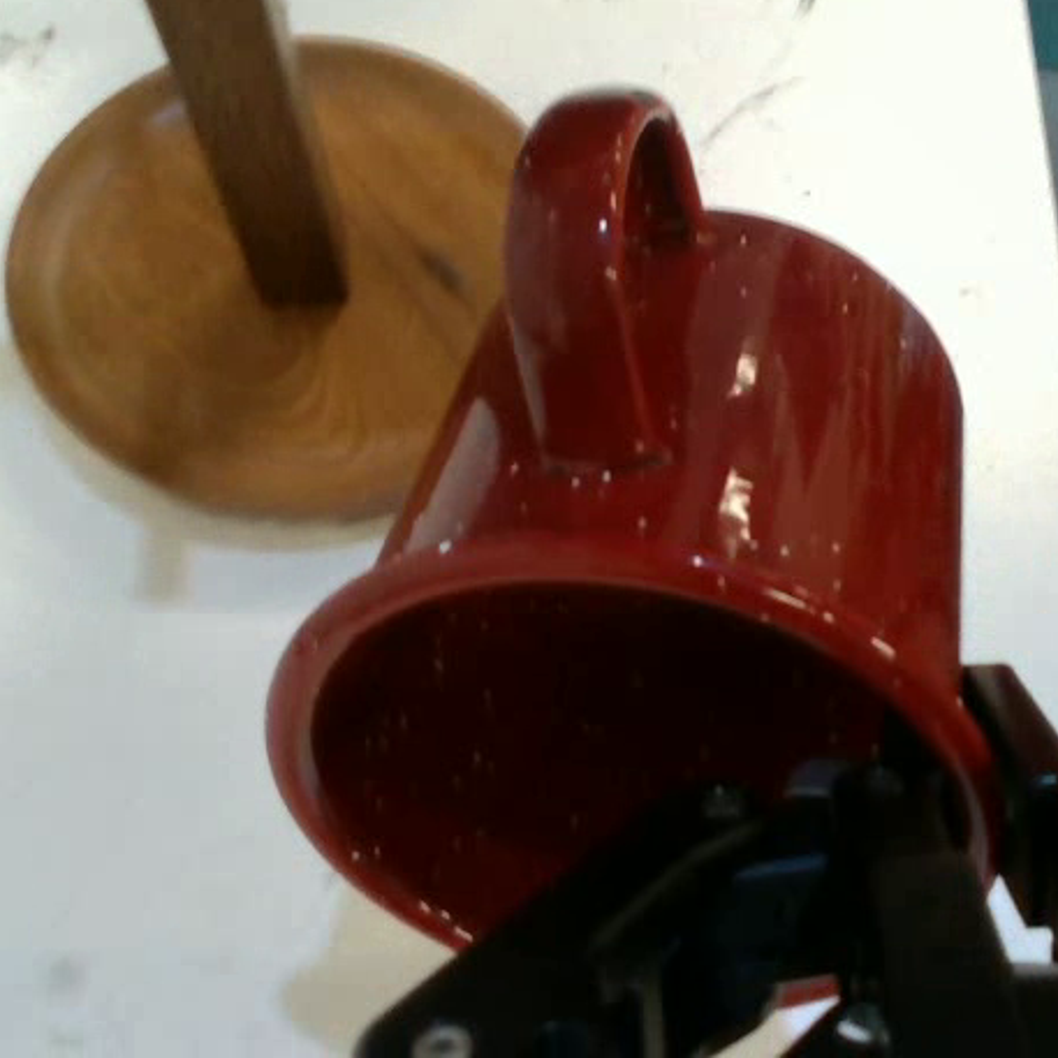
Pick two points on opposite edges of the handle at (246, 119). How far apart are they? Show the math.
True size ≈ 2.5 cm
Edge pixels: (197, 138), (303, 98)
Apparent size = √((303 - 197)² + (138 - 98)²) = 113 px
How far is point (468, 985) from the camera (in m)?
0.11
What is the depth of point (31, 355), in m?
0.36
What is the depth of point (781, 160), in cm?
41.8
